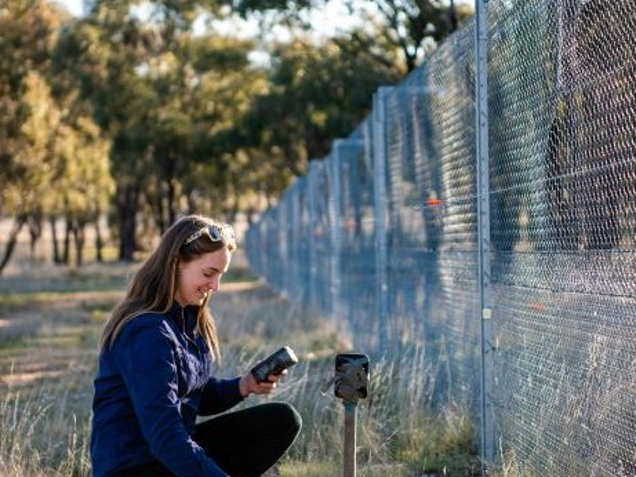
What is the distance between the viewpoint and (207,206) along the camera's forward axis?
222ft

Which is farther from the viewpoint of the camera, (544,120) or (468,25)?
(468,25)

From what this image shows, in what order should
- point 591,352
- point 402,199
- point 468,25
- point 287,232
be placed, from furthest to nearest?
point 287,232 → point 402,199 → point 468,25 → point 591,352

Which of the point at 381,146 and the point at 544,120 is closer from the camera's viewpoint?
the point at 544,120

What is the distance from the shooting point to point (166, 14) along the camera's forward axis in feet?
164

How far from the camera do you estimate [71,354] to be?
47.6 ft

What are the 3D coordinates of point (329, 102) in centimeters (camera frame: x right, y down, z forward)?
(29, -351, 3263)

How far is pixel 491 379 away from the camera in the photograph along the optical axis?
6381 millimetres

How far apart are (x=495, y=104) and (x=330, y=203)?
833cm

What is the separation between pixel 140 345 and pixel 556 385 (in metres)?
1.71

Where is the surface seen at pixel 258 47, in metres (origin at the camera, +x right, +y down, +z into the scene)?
(-2.27, -7.30, 48.25)

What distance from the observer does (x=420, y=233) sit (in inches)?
340

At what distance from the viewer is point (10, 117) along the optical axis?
32720mm

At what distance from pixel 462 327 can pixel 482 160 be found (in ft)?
4.13

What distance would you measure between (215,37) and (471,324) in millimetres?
43785

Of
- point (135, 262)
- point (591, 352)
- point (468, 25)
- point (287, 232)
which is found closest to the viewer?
point (591, 352)

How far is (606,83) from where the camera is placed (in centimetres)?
449

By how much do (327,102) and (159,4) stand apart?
19210mm

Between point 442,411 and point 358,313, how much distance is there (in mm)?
4415

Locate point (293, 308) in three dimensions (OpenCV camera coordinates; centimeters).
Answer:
(-35, 97, 1764)

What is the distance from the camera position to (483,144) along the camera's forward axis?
623cm

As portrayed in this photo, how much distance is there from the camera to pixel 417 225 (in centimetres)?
876
